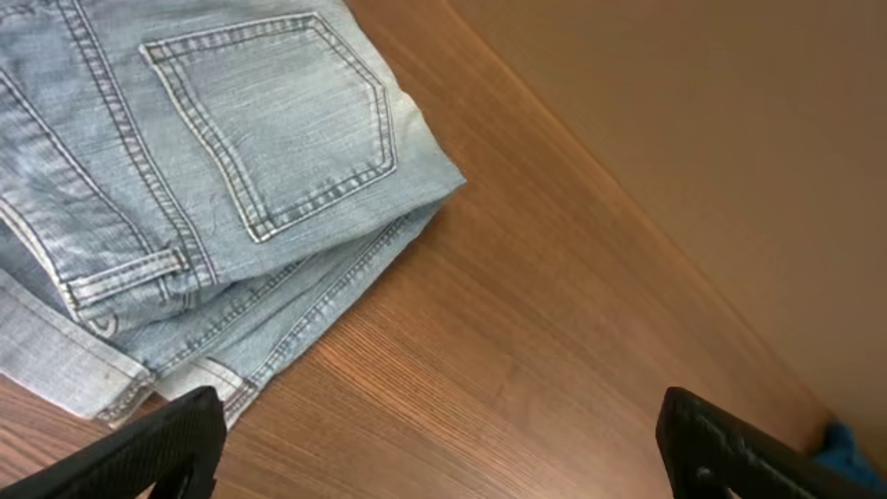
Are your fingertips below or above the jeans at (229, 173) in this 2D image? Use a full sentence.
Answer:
The fingertips appear below the jeans at (229, 173) in the 2D image.
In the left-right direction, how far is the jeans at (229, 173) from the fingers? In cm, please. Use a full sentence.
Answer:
The side offset from the fingertips to the jeans works out to 12.6 cm to the left.
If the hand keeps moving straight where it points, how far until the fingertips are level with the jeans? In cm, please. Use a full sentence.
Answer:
The fingertips would draw even with the jeans after a forward move of 18.3 cm.
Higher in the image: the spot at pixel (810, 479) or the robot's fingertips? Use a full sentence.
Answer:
The robot's fingertips are higher in the image.
